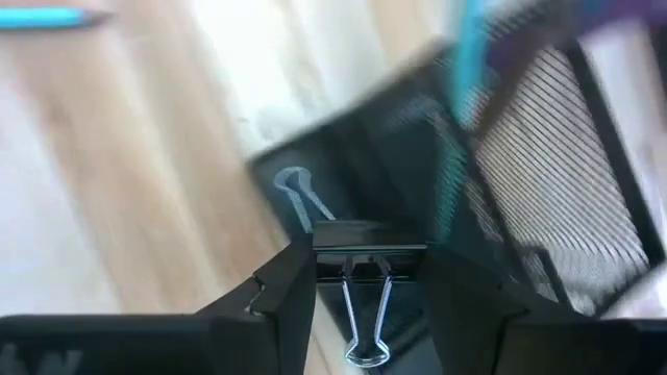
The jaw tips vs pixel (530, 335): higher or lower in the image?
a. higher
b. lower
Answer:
a
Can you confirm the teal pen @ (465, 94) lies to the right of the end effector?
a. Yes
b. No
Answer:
a
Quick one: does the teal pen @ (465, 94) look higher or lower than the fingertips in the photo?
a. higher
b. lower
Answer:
a
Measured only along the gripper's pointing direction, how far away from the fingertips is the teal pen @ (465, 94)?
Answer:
0.7in
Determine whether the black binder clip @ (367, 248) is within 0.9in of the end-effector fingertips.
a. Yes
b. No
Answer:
a
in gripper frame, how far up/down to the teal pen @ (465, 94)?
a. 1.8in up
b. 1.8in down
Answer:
a
